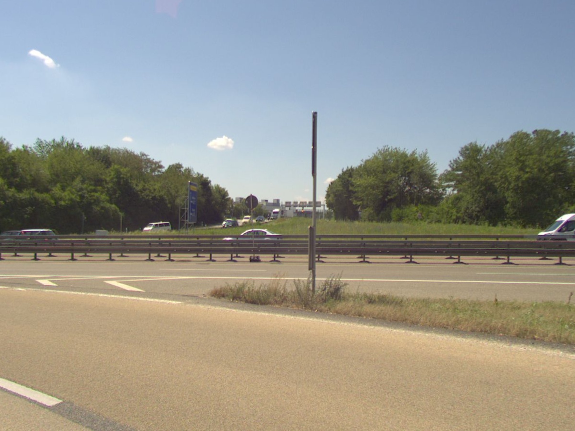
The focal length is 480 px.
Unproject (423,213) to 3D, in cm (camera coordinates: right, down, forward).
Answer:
(2205, -25, 8004)

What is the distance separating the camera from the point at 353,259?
22446mm

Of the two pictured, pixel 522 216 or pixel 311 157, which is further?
pixel 522 216

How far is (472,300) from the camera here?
836cm

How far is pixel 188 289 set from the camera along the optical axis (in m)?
9.95

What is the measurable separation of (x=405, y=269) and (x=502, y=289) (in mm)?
6862

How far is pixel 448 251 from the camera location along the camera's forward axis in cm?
2081

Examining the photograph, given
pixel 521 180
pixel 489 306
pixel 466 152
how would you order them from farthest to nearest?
pixel 466 152 > pixel 521 180 > pixel 489 306

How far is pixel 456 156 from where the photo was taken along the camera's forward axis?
74.6 meters

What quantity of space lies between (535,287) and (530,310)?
3.70 metres

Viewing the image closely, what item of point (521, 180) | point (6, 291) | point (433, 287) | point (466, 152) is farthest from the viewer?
point (466, 152)

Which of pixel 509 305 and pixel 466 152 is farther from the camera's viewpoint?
pixel 466 152

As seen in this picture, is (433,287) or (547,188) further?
(547,188)

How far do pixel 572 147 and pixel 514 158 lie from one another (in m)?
12.7

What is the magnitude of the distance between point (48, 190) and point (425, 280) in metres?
76.5

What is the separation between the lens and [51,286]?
10927 mm

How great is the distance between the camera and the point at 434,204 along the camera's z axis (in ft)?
268

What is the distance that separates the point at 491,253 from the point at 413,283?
1026 cm

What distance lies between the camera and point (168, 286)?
34.4 feet

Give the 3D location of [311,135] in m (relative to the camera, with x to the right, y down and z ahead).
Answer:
(0.41, -1.40, 8.71)

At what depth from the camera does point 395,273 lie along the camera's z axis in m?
15.6

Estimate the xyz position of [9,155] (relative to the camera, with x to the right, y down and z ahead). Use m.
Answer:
(-43.41, -9.19, 72.08)

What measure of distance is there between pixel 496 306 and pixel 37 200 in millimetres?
73047
